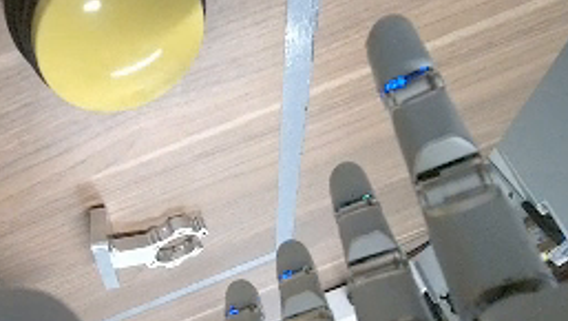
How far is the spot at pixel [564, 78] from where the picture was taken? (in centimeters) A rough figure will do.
As far as I can tell, the spot at pixel [564, 78] is 194 centimeters from the camera.
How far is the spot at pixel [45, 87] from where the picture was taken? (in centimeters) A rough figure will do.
From the viewpoint of this photo, the spot at pixel [45, 87] is 24 centimeters away.
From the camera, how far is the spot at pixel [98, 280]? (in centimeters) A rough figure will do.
From the viewpoint of this photo, the spot at pixel [98, 280] is 42 centimeters away.
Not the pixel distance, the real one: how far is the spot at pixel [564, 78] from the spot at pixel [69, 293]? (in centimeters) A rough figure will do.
The direct distance between the spot at pixel [564, 78] and the spot at pixel [69, 293] works out to 190 centimeters.
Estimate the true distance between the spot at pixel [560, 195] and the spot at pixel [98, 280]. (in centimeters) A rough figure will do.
From the spot at pixel [560, 195] to the spot at pixel [98, 280] it is 165 centimeters.
